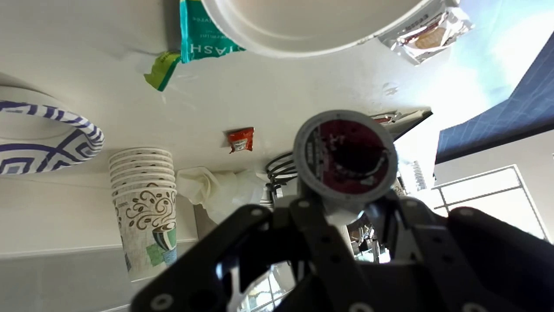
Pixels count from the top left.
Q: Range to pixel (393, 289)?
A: 8.5 cm
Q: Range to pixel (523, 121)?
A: 309.8 cm
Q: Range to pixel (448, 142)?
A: 324.5 cm
